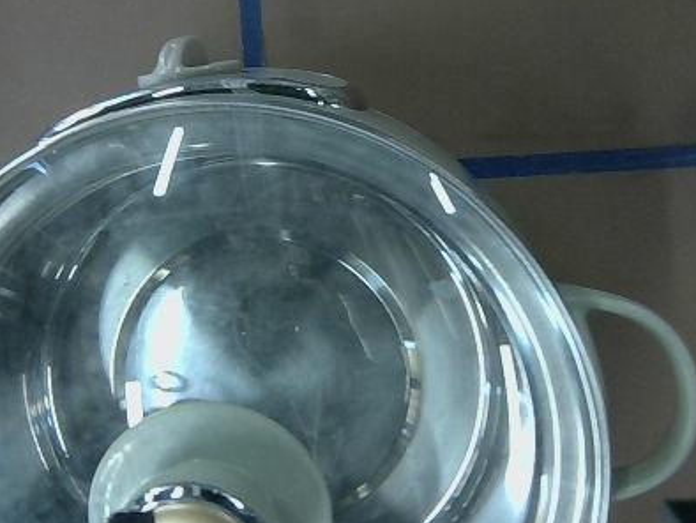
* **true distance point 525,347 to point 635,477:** 6.2 cm
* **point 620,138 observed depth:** 37.7 cm
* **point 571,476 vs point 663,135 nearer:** Point 571,476
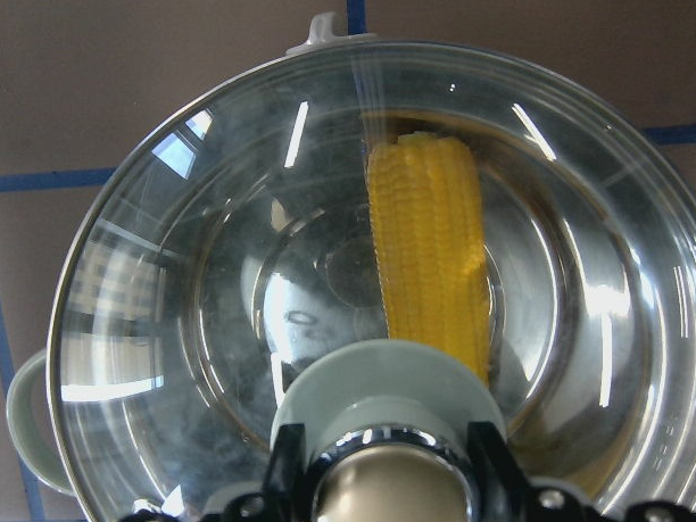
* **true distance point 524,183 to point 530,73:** 6.9 cm
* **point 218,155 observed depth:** 20.4 cm
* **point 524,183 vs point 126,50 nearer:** Point 524,183
